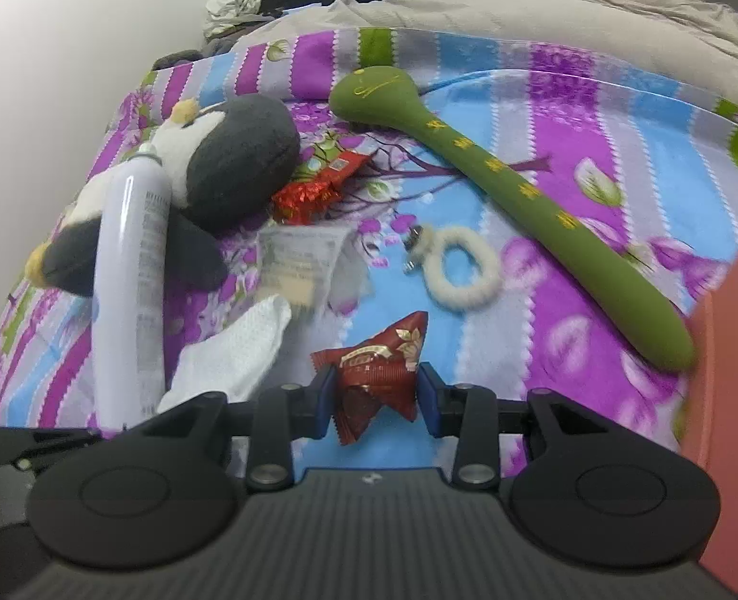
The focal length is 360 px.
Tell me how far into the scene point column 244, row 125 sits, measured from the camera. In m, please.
0.260 m
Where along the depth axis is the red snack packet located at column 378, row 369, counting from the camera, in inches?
5.7 in
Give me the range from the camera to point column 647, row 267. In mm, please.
185 mm
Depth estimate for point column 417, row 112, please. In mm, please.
304 mm
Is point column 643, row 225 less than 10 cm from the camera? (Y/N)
N
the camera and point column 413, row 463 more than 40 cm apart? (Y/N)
N
